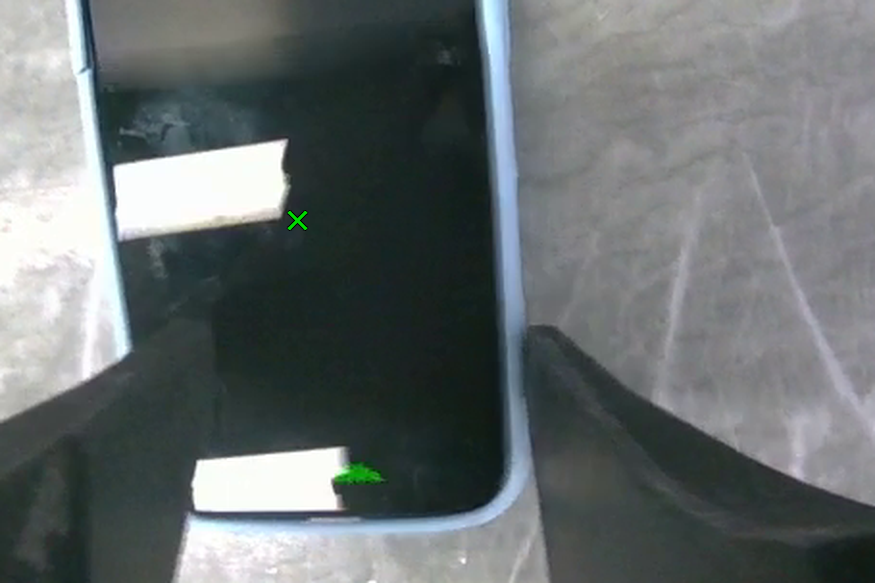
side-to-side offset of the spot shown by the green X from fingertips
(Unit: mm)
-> 12 mm to the left
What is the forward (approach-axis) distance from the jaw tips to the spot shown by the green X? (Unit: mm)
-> 18 mm
